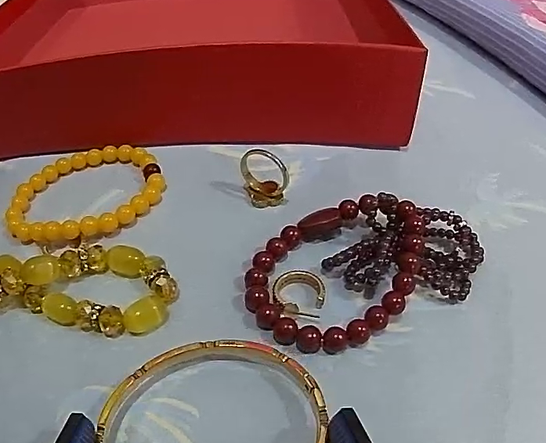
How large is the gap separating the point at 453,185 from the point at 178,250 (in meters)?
0.122

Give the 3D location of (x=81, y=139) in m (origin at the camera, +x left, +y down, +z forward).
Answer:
(0.087, -0.040, 0.211)

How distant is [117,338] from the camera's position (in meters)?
0.144

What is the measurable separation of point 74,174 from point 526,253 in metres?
0.195

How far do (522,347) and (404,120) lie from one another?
109 mm

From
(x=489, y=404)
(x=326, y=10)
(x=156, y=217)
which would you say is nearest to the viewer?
(x=489, y=404)

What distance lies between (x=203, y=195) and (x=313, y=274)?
60 mm

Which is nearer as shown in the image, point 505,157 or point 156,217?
point 156,217

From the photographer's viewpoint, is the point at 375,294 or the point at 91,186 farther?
the point at 91,186

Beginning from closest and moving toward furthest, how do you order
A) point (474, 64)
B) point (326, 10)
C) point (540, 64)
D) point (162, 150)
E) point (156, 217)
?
point (156, 217), point (162, 150), point (540, 64), point (474, 64), point (326, 10)

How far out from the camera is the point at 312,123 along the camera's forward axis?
210 millimetres

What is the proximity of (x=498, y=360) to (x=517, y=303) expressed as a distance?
2.8cm

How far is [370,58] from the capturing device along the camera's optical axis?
0.187 m

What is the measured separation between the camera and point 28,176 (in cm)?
20.5

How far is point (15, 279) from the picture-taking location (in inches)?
5.93

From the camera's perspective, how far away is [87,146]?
21.4cm

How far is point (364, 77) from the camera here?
193mm

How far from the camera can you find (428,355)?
14.3 centimetres

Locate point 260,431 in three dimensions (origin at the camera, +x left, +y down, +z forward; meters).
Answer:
(0.003, 0.057, 0.124)

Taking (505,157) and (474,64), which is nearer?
(505,157)

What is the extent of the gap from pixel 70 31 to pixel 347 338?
0.324 meters

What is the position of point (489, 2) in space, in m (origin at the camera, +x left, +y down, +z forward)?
(-0.162, -0.166, 0.309)

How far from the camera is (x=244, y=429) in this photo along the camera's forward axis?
0.408 ft
